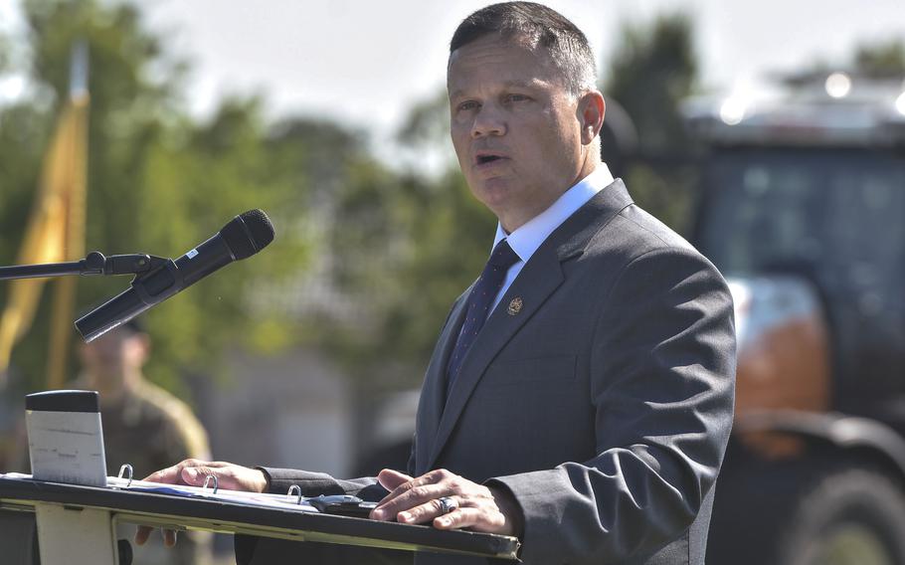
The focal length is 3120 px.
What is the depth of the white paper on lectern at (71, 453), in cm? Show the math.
Opposite edges: (28, 449), (104, 449)
True size across the view ~ 11.6 cm
Size in pixels = 104 - 28 = 76 px
Distance = focal length * true size / size in pixels = 3120 * 11.6 / 76 = 476.2 cm
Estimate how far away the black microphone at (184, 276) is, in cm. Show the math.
Opposite edges: (76, 321), (270, 218)
True size across the view ~ 37.0 cm
Size in pixels = sqrt((270 - 76)**2 + (321 - 218)**2) = 220 px
Distance = focal length * true size / size in pixels = 3120 * 37.0 / 220 = 524.7 cm
